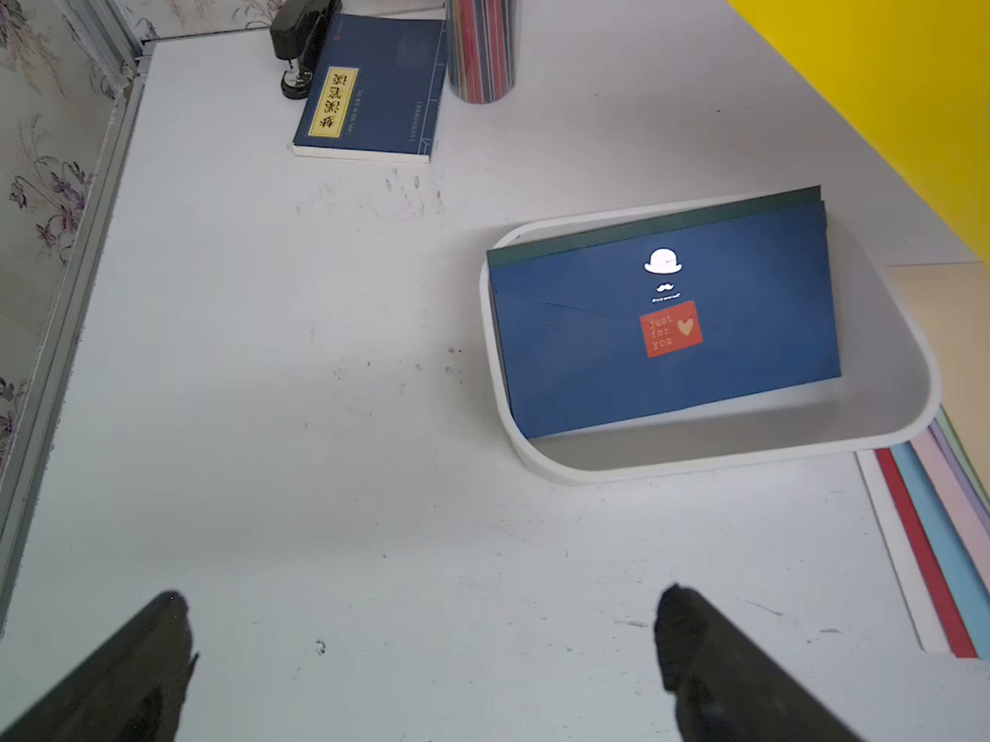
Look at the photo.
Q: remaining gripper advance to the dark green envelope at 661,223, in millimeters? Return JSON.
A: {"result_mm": 236}
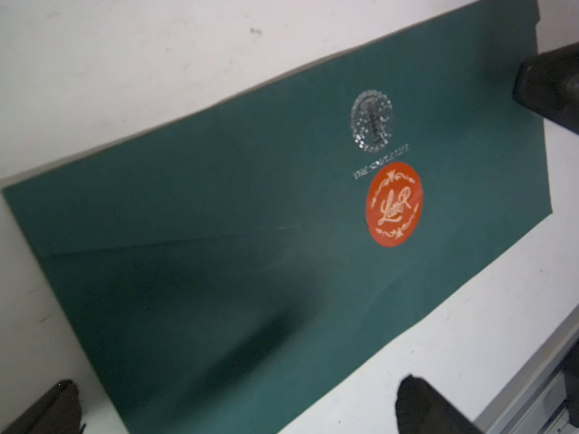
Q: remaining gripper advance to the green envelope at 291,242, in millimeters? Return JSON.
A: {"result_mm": 36}
